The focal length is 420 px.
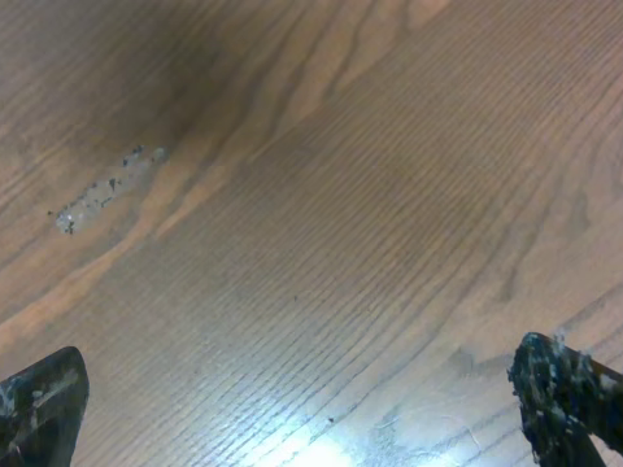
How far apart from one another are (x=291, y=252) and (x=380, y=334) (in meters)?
0.078

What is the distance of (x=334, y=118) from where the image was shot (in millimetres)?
283

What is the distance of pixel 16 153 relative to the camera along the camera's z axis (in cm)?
25.9

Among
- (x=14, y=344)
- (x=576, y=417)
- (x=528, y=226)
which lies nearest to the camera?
(x=576, y=417)

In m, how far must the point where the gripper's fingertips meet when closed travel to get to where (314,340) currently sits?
0.179

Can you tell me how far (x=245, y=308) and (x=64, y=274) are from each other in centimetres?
11.7

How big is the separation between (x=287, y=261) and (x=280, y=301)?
1.03 inches

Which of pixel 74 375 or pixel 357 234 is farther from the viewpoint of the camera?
pixel 357 234

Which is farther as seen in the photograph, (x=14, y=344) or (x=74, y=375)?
(x=14, y=344)

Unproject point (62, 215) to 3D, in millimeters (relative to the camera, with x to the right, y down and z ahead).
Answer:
(-159, -11, 259)

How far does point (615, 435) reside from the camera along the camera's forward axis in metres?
0.068

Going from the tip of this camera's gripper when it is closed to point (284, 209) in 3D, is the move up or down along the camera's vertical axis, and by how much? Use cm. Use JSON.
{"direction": "up", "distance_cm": 5.0}

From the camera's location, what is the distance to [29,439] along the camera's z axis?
75 mm

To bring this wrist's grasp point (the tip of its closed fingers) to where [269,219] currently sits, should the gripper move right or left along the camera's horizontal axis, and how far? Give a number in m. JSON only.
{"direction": "left", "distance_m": 0.023}

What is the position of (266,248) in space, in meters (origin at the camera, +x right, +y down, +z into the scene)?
(-0.029, 0.010, 0.272)

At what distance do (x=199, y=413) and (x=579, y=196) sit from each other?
29.1 cm

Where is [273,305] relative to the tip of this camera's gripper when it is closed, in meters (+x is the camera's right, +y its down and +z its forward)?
(-0.020, 0.012, 0.175)

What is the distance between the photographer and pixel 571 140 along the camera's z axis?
0.981 ft

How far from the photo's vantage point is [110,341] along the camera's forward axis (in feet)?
0.844

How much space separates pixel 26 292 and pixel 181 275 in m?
0.097

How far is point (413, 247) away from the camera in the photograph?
0.281m

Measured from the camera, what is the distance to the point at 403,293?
278 millimetres

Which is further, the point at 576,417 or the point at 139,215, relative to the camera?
the point at 139,215

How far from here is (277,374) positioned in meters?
0.266

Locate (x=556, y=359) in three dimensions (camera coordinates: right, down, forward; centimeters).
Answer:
(4.7, 2.5, 8.4)

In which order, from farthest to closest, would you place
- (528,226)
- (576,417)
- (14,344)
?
(528,226)
(14,344)
(576,417)

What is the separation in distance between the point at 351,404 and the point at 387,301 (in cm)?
6.9
